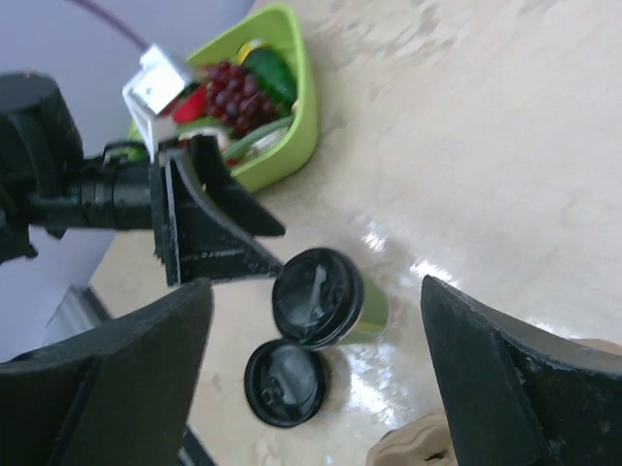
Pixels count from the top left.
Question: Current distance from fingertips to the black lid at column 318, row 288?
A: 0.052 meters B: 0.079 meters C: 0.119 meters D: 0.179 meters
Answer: D

